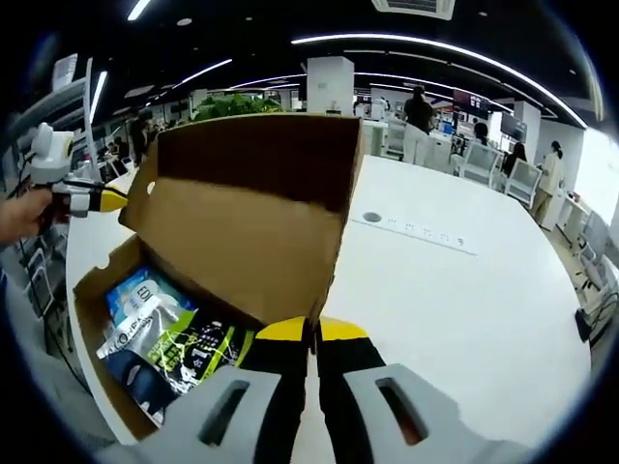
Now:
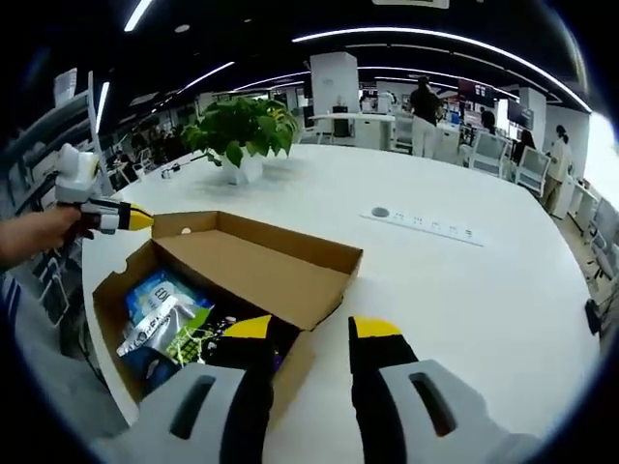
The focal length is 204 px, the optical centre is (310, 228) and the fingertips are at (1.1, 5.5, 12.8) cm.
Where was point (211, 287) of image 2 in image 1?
[195, 289]
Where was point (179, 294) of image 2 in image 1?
[162, 294]
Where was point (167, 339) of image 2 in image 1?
[149, 343]
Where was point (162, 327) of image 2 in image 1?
[143, 329]
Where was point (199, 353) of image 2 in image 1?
[182, 360]
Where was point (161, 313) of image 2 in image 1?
[142, 314]
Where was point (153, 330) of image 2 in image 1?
[134, 332]
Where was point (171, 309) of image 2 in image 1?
[154, 310]
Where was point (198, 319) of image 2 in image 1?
[182, 323]
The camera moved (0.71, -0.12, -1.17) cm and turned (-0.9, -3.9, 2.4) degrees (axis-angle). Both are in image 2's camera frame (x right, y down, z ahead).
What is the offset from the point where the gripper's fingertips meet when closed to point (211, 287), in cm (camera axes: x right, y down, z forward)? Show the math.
Match in image 1: (195, 289)
Lens distortion: too large to triangulate
Depth by eye ≈ 19.7 cm
Right of the camera ≈ -10.8 cm
Down from the camera ≈ 6.4 cm
From the fingertips = (right, down, depth) - fingertips = (-10.8, 6.4, 19.7) - (1.1, 5.5, 12.8) = (-11.9, 0.9, 6.9) cm
If I closed now, would that point be between the fingertips? no
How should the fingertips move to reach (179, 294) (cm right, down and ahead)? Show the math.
Match in image 1: (162, 294)
Lens distortion: too large to triangulate
Depth by eye ≈ 22.8 cm
Right of the camera ≈ -18.0 cm
Down from the camera ≈ 9.1 cm
From the fingertips = (right, down, depth) - fingertips = (-18.0, 9.1, 22.8) - (1.1, 5.5, 12.8) = (-19.1, 3.6, 10.0) cm
If I closed now, would that point be between the fingertips? no
